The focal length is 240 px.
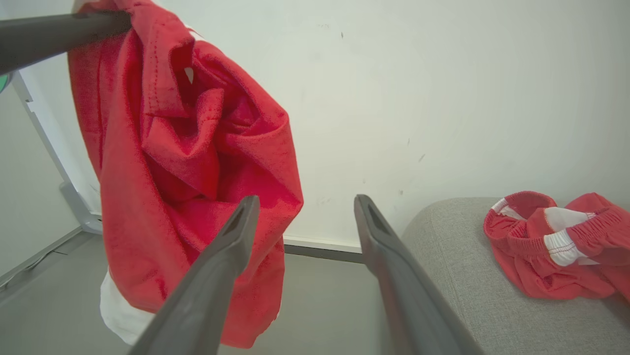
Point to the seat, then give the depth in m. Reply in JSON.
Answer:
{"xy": [457, 281], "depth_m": 0.282}

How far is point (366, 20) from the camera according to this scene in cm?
42.4

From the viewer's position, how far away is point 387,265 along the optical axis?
74mm

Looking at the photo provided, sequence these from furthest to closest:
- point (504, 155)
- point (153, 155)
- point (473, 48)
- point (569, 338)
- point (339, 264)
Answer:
point (339, 264) → point (504, 155) → point (473, 48) → point (569, 338) → point (153, 155)

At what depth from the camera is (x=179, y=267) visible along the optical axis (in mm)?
136

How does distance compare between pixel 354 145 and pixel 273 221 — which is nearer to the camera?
pixel 273 221

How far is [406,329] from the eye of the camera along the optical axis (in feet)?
0.191

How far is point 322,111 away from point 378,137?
136mm

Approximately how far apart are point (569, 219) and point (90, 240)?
1.259 meters

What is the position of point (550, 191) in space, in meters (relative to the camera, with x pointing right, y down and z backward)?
(0.509, -0.012, -0.493)

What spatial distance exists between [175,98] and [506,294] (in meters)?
0.338

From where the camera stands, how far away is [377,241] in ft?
0.270

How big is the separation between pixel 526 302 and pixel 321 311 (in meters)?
0.456

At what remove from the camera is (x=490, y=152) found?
0.486 meters

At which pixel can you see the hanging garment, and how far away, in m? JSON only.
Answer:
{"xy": [187, 162], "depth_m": 0.127}

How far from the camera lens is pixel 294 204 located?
0.148 metres

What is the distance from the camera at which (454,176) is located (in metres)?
0.529

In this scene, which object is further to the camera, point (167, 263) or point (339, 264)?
point (339, 264)

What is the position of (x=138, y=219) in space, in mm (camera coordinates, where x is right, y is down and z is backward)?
(-103, 13, -136)
